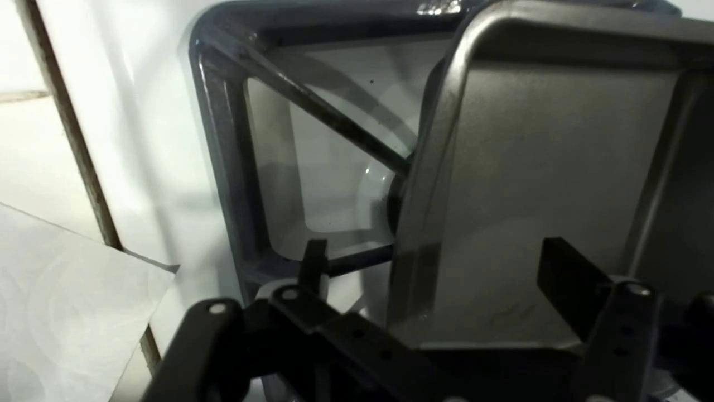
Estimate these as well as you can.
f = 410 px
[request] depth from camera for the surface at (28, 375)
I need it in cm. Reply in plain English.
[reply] The distance from the camera to the surface at (28, 375) is 15.9 centimetres.
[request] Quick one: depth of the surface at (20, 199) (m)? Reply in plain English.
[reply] In this image, the depth of the surface at (20, 199) is roughly 0.154 metres.
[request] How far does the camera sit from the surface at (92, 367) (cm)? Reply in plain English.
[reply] In camera coordinates, the surface at (92, 367) has a depth of 17.0 centimetres.
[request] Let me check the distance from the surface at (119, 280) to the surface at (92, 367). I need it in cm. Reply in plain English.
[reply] From the surface at (119, 280) to the surface at (92, 367) it is 3.6 centimetres.
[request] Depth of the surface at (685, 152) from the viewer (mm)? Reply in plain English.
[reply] The distance between the lens and the surface at (685, 152) is 247 millimetres.
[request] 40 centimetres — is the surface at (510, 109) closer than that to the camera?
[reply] Yep.
